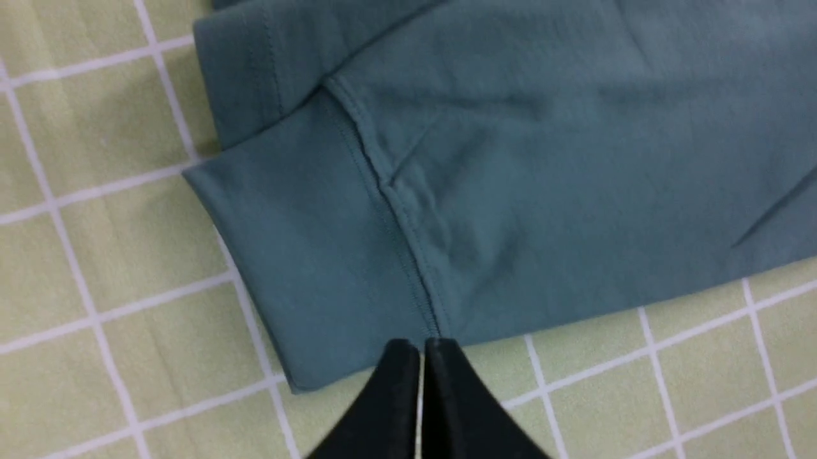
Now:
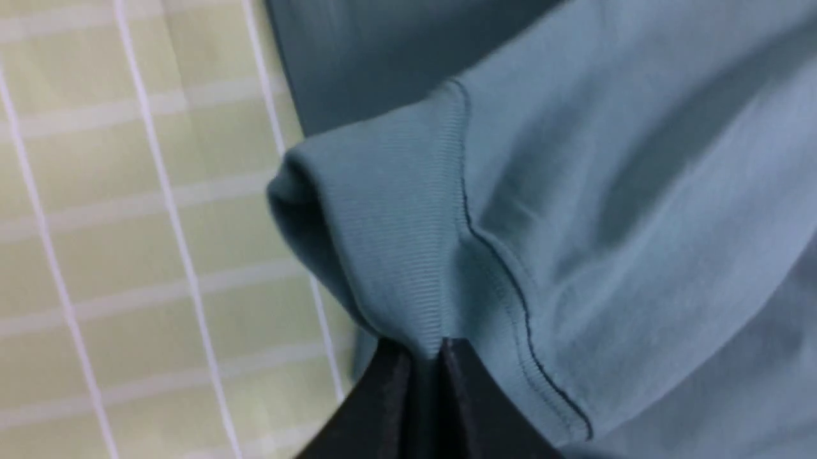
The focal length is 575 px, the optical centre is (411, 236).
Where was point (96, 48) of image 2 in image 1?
out of view
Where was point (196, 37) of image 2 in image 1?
out of view
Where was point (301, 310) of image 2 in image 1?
out of view
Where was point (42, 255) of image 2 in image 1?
out of view
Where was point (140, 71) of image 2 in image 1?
out of view
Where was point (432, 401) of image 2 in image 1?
on the gripper
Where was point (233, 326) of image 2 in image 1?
out of view
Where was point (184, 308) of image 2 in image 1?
out of view
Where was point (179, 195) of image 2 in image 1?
out of view
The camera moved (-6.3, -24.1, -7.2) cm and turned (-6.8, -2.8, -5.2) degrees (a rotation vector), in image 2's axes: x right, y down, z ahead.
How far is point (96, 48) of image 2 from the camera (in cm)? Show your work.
In image 1: out of view, so can't triangulate
Depth by eye ≈ 21.4 cm
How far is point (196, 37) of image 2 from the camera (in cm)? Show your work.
In image 1: out of view, so can't triangulate
Depth by eye ≈ 21.7 cm
